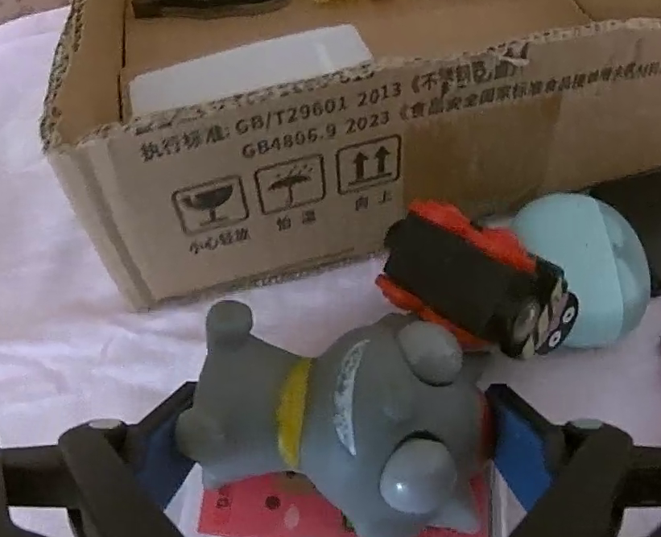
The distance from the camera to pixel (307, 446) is 12.3 cm.
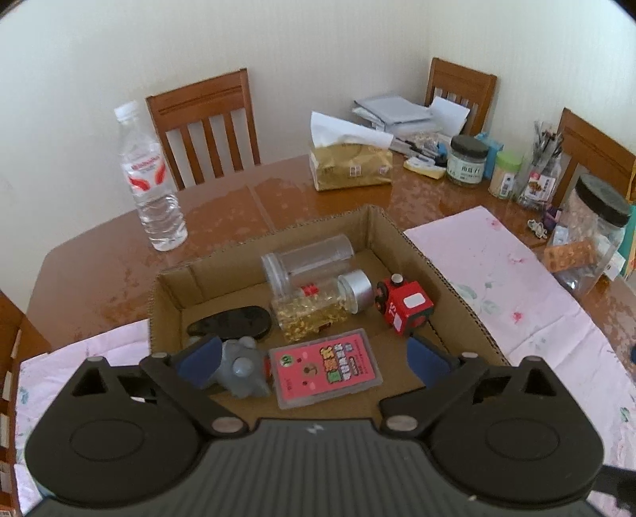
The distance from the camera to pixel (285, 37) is 87.8 cm.
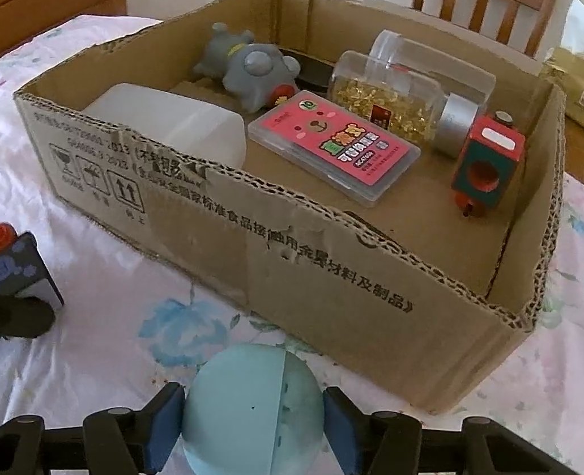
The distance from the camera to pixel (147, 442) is 8.6 cm.
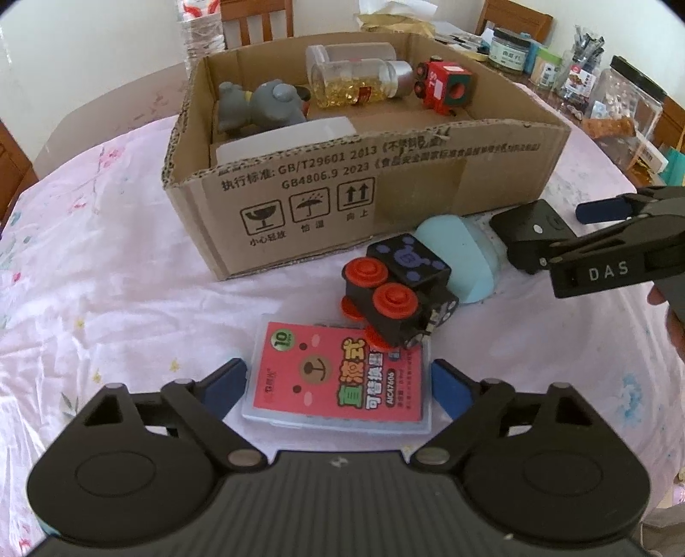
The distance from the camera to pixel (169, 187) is 11.5 cm.
